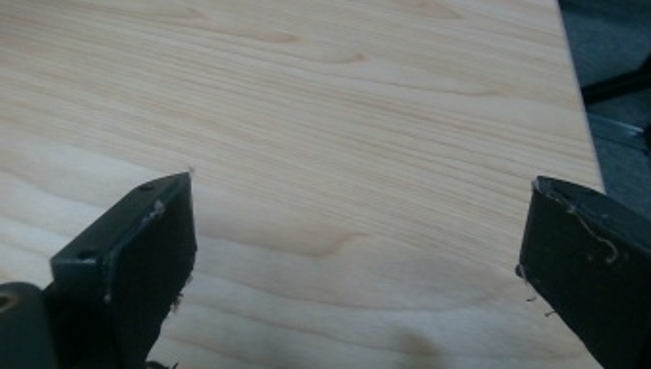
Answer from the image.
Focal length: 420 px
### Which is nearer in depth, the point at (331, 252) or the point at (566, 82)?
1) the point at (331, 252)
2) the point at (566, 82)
1) the point at (331, 252)

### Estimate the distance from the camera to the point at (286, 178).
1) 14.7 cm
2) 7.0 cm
1) 14.7 cm

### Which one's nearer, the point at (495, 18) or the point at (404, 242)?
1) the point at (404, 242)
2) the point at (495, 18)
1) the point at (404, 242)

